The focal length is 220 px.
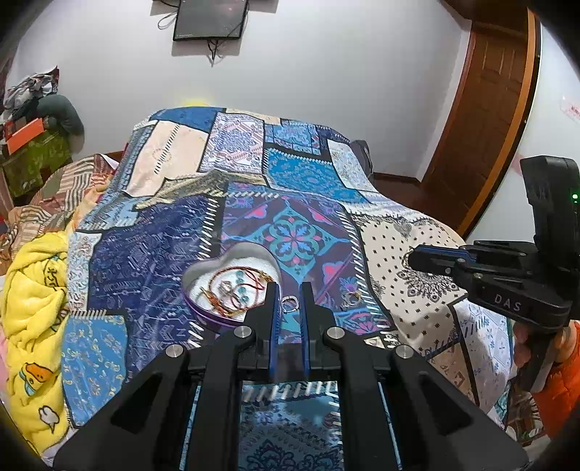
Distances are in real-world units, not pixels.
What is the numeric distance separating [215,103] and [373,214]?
1257 mm

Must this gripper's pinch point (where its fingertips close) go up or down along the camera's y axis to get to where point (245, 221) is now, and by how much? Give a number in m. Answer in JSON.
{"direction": "up", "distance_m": 0.050}

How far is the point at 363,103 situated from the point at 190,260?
1.650 meters

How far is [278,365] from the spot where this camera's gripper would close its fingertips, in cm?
9.1

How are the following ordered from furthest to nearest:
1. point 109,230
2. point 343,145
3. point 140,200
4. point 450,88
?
point 450,88
point 343,145
point 140,200
point 109,230

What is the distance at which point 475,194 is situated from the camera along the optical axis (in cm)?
135.1

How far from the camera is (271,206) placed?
319mm

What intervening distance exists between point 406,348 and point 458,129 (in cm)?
222.9

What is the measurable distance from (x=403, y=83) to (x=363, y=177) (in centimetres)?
133.8

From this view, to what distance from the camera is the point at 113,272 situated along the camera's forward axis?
20.8 centimetres

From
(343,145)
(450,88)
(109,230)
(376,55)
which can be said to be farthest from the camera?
(450,88)

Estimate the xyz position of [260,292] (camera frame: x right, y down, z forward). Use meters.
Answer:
(-0.029, 0.056, 0.205)

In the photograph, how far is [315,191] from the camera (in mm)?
502

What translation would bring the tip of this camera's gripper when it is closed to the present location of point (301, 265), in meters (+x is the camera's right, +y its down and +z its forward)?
(0.013, 0.003, 0.137)

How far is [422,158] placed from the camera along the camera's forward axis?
1889 millimetres

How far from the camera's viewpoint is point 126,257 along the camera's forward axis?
21.7cm

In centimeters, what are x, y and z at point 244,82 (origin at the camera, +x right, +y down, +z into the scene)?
(-28.4, -92.5, 111.7)

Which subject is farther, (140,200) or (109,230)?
(140,200)

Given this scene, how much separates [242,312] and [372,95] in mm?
1719

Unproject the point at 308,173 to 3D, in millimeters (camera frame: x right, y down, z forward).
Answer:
(49, -167, 608)

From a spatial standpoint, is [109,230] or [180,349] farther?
[109,230]

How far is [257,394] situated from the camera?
0.474 ft

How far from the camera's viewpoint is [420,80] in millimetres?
1281

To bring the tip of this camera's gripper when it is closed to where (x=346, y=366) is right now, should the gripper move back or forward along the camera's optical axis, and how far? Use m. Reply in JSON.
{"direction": "back", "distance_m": 0.071}

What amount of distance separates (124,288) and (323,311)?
9.33 inches

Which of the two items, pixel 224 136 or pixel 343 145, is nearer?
pixel 224 136

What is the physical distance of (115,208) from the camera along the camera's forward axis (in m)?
0.292
